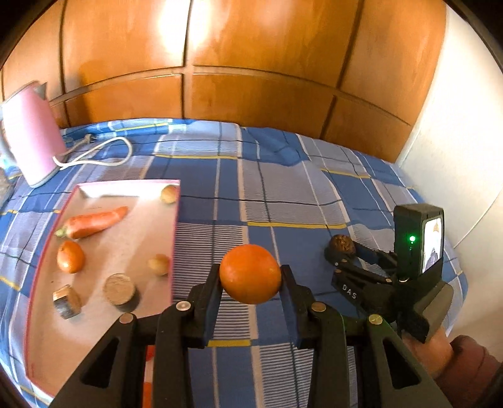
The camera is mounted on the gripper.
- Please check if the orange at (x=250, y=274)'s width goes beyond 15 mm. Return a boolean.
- True
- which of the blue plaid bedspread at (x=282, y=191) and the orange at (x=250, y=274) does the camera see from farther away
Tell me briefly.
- That would be the blue plaid bedspread.
